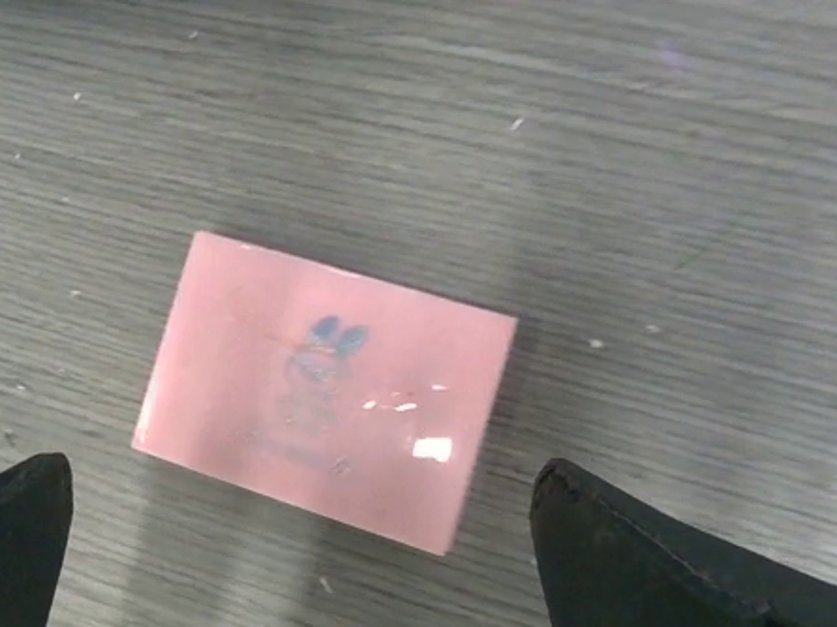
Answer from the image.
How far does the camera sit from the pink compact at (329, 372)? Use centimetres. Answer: 17.6 centimetres
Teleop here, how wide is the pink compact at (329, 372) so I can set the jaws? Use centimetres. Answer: 5.2 centimetres
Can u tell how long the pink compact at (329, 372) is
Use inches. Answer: 2.9 inches
